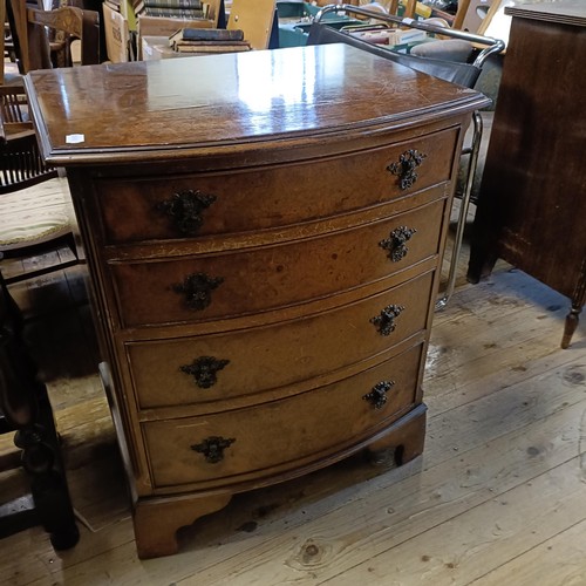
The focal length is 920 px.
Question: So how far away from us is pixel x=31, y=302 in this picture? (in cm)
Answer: 227cm

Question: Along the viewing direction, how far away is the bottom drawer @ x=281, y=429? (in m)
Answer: 1.52m

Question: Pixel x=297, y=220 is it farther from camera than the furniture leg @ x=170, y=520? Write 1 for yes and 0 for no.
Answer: 0

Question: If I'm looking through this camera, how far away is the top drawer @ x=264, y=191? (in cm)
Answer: 128cm

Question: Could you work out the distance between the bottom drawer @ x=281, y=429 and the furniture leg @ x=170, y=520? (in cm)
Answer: 24cm

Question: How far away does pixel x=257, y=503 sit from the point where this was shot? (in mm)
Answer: 1686mm

